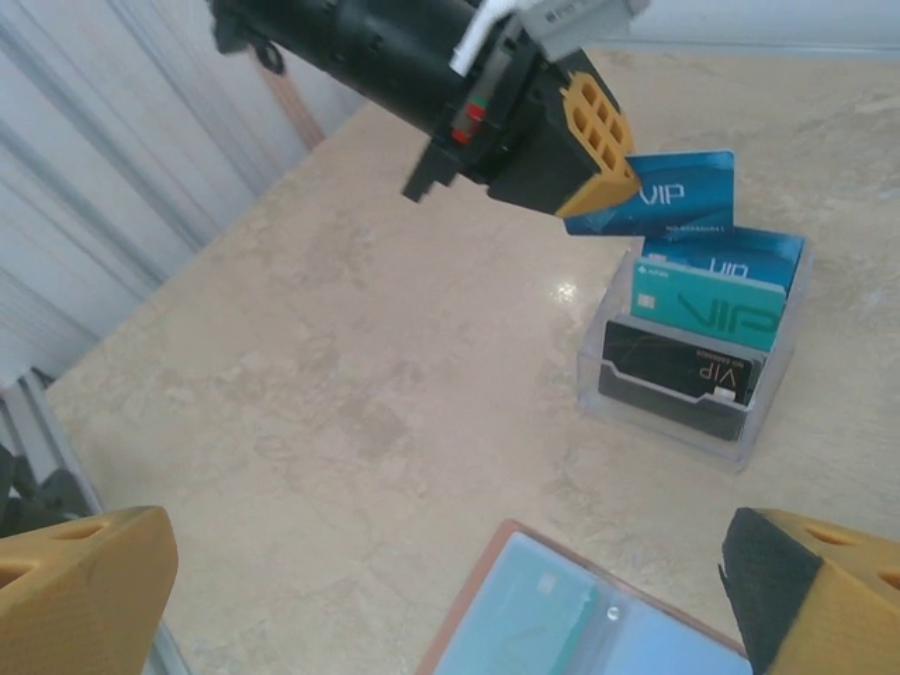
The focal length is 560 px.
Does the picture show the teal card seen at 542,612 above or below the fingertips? Below
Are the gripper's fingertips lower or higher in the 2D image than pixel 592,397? Lower
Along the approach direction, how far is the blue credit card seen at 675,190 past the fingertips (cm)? Around 20.0 cm
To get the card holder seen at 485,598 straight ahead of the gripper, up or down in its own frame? Down
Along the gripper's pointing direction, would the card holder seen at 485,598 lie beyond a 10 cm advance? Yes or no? Yes
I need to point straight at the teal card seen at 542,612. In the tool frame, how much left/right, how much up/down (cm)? Right 5.0 cm / down 19.8 cm
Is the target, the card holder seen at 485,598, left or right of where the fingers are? Right
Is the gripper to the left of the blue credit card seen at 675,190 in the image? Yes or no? Yes
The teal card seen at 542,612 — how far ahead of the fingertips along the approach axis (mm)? Around 132 mm
